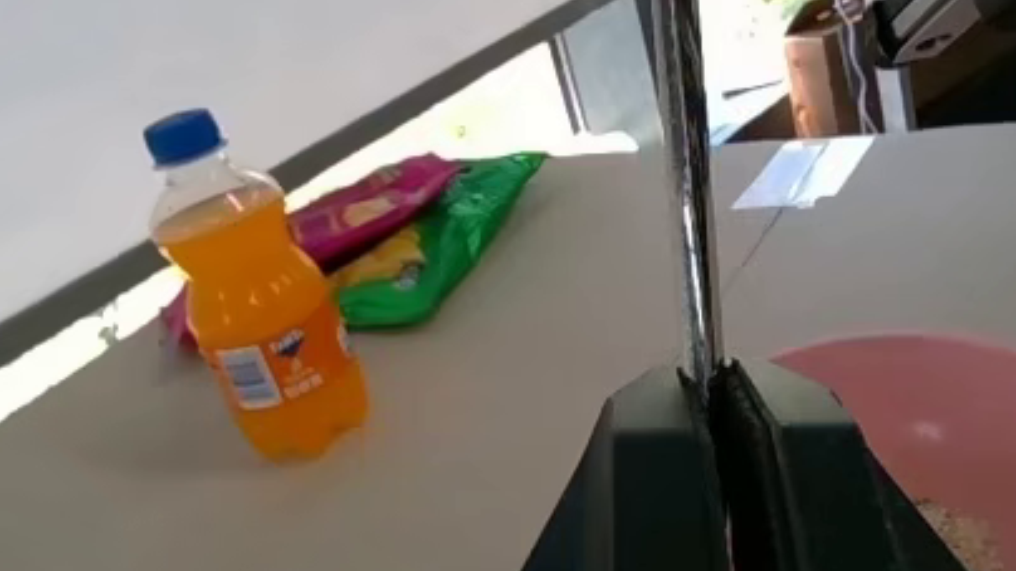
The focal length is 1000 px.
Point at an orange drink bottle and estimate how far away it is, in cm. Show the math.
Position in the image: (257, 310)
Edge pixels: (166, 120), (329, 446)
Size in the image = sqrt((329 - 166)^2 + (446 - 120)^2) = 364 px
True size: about 16.2 cm
Depth = focal length * true size / size in the image = 1000 * 16.2 / 364 = 44.5 cm
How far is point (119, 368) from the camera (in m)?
0.60
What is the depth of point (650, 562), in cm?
6.6
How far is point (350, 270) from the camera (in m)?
0.58
